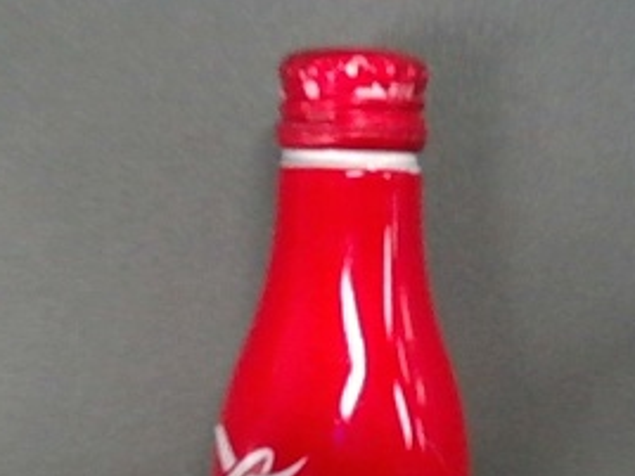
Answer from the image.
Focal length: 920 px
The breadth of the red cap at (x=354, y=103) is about 1.7 cm.
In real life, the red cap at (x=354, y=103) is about 2.5 cm long.
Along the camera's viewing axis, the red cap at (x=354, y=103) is 15.7 cm out.
